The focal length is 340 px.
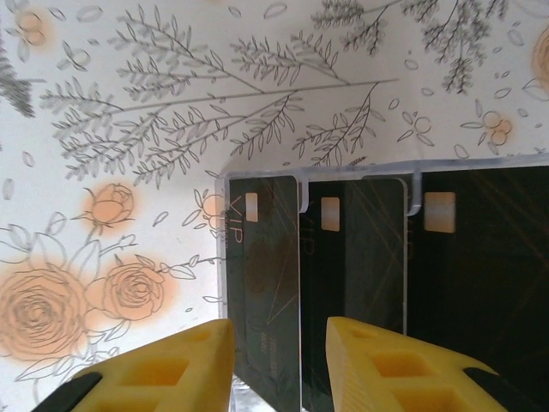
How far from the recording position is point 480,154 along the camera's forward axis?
0.167m

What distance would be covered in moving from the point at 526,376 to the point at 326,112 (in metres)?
0.120

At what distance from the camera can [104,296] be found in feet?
0.489

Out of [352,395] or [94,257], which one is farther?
[94,257]

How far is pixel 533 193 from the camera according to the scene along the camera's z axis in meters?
0.075

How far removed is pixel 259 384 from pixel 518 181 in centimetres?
11.3

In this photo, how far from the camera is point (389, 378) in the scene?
0.060 metres

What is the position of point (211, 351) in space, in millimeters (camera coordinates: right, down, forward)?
(-14, 31, 71)

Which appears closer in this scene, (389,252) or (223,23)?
(389,252)

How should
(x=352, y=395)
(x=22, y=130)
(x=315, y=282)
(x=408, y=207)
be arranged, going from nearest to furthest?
(x=352, y=395)
(x=408, y=207)
(x=315, y=282)
(x=22, y=130)

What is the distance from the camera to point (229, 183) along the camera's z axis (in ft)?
0.497

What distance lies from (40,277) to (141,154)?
0.230 feet

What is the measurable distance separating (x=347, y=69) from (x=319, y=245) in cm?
9.0

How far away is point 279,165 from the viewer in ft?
0.509

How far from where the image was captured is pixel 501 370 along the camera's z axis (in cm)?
8.1

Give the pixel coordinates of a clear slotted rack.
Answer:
(413,193)

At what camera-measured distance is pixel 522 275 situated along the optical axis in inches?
3.02

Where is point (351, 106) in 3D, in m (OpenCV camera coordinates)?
(0.035, -0.047, 0.158)
